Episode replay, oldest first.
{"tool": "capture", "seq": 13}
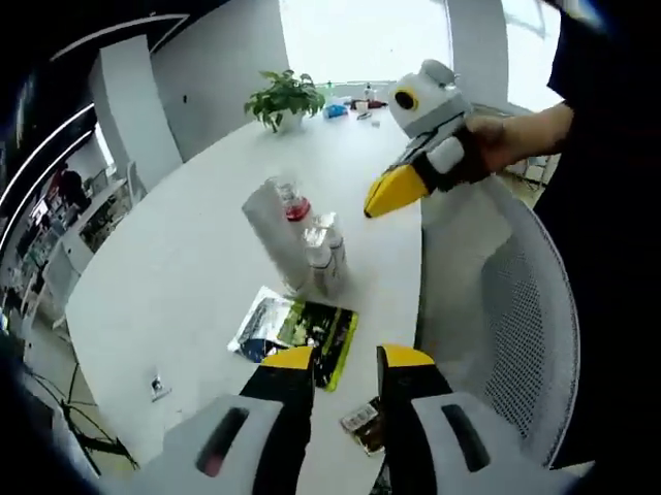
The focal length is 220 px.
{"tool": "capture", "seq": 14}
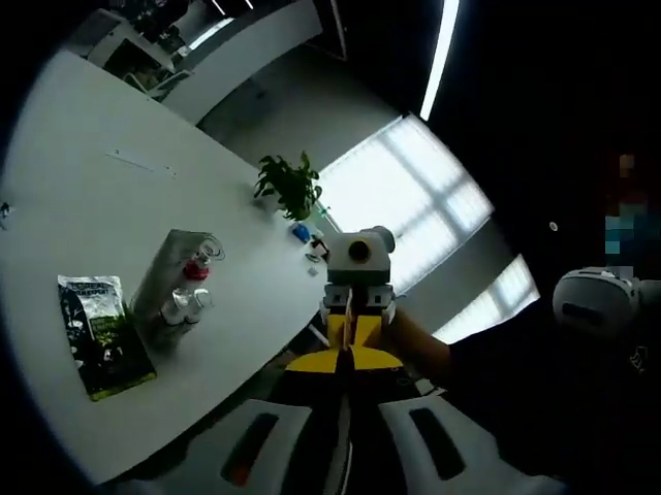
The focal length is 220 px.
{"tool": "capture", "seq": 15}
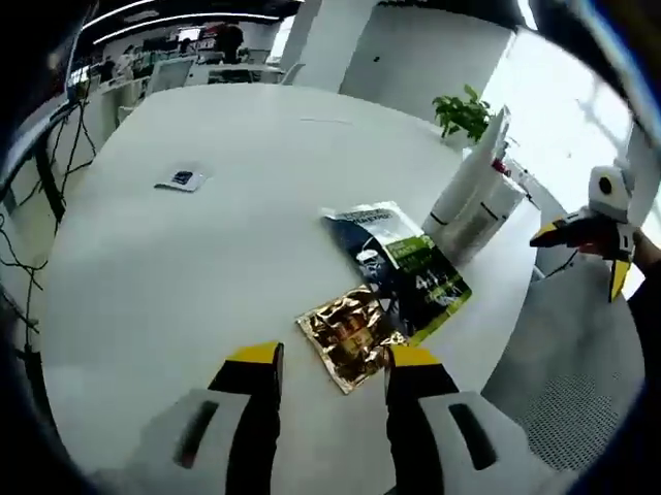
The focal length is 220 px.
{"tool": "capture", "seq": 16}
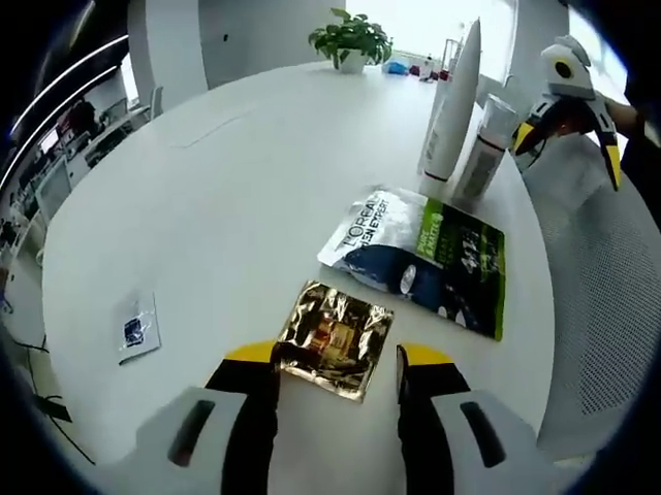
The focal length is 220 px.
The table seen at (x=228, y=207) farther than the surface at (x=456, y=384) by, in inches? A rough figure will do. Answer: about 5in
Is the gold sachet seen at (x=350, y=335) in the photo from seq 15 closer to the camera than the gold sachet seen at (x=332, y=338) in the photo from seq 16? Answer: no
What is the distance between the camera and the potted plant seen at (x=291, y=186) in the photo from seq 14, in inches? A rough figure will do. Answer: about 41in
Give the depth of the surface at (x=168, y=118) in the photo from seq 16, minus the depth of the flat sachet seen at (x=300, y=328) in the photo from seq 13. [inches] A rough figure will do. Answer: 8in
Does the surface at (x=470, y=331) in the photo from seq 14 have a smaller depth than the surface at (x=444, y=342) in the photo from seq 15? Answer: no
